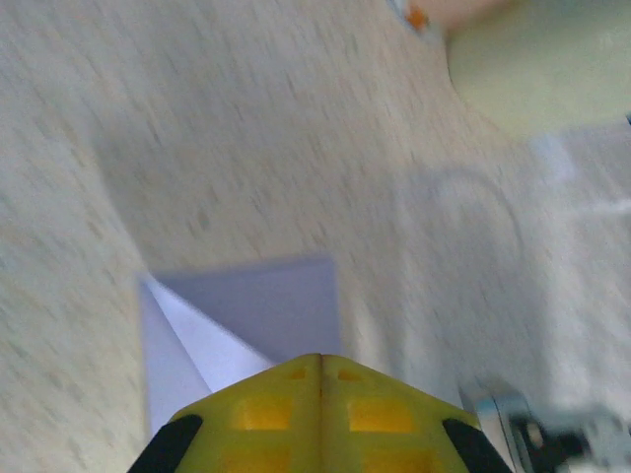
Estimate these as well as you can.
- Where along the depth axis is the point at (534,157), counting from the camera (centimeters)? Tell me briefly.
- The estimated depth of the point at (534,157) from the camera is 35.9 cm.
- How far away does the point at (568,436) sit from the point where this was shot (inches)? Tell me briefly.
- The depth of the point at (568,436) is 6.3 in.
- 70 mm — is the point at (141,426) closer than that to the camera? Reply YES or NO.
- NO
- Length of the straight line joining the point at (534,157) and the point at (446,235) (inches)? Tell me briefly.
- The distance separating the point at (534,157) and the point at (446,235) is roughly 6.5 in.
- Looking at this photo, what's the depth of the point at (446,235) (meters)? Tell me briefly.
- The point at (446,235) has a depth from the camera of 0.268 m.
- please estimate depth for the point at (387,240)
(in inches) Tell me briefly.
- The camera is separated from the point at (387,240) by 9.2 in.
